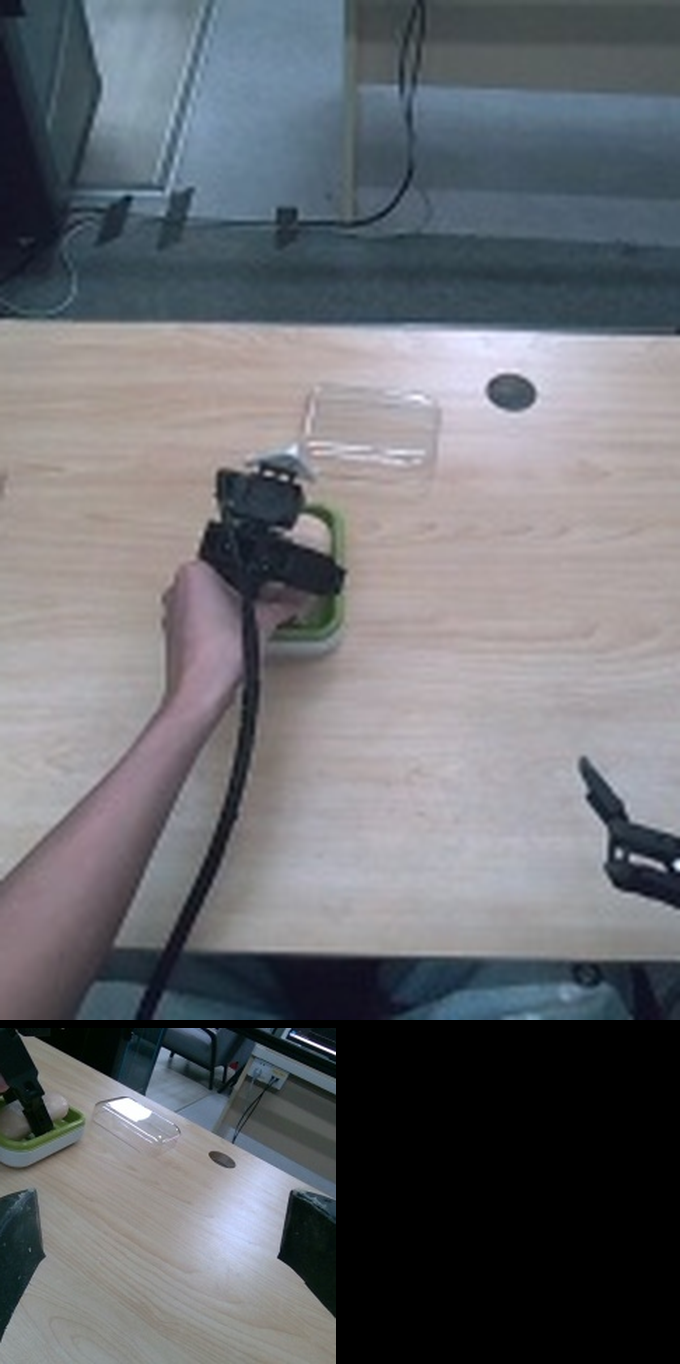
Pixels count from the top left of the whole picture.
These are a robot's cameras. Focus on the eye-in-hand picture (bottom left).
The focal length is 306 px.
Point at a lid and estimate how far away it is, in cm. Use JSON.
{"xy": [135, 1122], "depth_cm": 45.0}
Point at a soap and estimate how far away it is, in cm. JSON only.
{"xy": [17, 1119], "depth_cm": 33.0}
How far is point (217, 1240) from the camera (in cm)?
34.4
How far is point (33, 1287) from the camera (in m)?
0.236
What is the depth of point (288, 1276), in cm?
32.9
